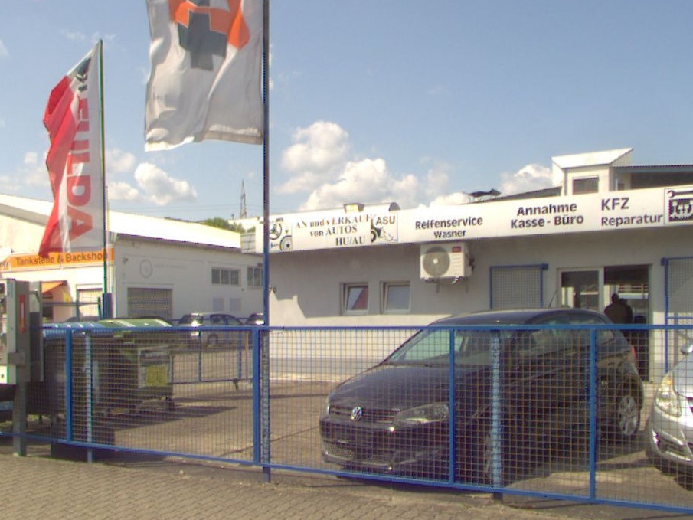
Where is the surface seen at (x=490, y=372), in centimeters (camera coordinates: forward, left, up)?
(555, -105, -80)

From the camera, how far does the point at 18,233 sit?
106ft

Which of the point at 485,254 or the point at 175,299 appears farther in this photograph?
the point at 175,299

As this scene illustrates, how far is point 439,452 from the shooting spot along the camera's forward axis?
6.10m

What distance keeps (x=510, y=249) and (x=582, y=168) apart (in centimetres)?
6550

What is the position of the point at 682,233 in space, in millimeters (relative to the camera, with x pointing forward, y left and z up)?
(13520, -5773, 405)

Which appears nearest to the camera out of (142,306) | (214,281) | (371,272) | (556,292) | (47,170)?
(47,170)

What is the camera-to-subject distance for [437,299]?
50.8ft

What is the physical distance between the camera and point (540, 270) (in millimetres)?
14571

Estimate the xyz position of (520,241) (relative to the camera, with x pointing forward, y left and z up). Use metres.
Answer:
(14.79, -3.30, 0.32)

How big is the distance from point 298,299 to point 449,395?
1147cm

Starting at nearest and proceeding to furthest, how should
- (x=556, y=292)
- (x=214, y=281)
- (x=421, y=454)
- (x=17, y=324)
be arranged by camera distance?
(x=421, y=454) → (x=17, y=324) → (x=556, y=292) → (x=214, y=281)

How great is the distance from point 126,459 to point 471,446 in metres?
3.82

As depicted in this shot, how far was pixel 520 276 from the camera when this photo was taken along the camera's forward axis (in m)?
14.7

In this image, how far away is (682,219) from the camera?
12.8 metres

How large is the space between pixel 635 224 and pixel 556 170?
6918 cm

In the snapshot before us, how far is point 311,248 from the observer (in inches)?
635

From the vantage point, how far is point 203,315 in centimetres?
3010

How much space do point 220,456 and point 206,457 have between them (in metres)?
0.20

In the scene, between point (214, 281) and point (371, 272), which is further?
point (214, 281)

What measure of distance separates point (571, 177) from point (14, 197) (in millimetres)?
54955

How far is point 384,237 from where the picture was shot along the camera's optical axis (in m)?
15.3

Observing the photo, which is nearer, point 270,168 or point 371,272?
point 270,168
